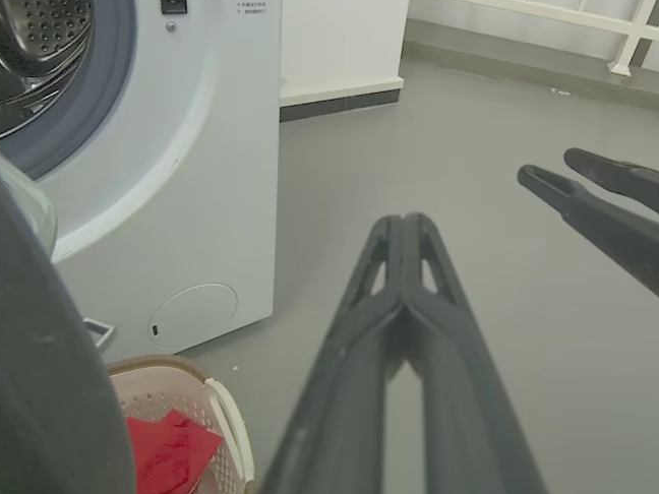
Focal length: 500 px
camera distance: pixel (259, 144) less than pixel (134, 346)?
Yes.

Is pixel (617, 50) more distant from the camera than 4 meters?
No.

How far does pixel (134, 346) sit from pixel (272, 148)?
Approx. 0.301 meters.

